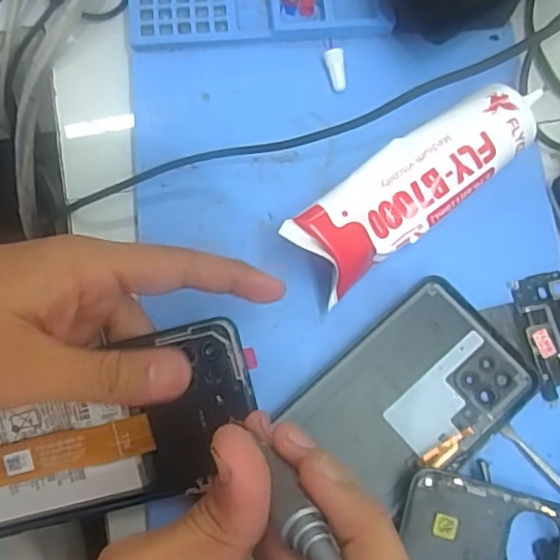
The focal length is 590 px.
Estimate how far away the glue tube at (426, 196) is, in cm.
30.1
